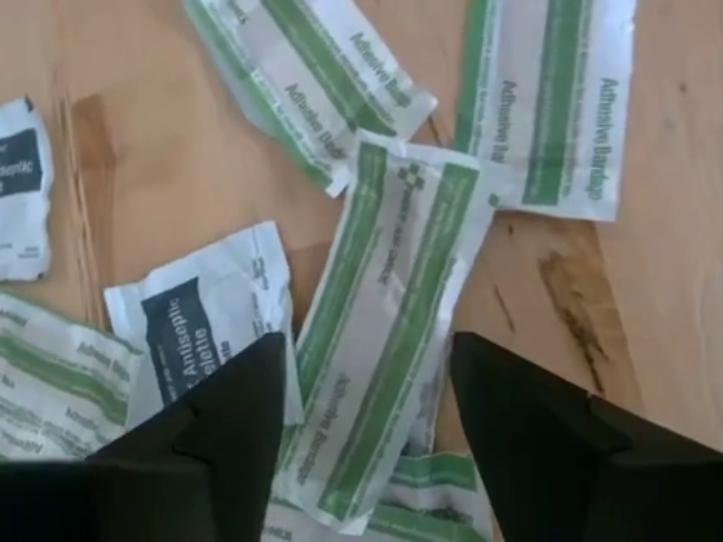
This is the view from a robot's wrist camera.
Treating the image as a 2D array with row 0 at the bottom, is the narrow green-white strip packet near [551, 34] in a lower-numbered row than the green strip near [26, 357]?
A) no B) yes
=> A
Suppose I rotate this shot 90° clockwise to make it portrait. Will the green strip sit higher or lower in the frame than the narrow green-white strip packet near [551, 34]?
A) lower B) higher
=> B
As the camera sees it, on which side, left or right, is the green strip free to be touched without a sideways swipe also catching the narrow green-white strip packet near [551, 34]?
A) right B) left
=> B
